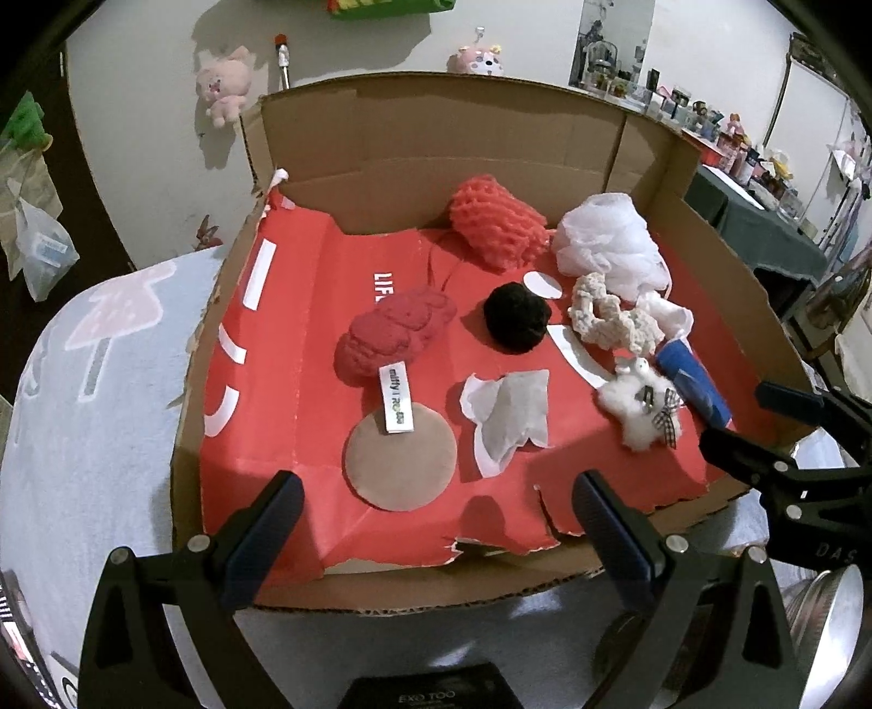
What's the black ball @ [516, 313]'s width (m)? 0.04
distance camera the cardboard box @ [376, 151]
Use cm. 20
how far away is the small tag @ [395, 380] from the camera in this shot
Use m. 0.16
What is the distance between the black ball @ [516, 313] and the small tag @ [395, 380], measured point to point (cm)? 8
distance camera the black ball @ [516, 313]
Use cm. 18
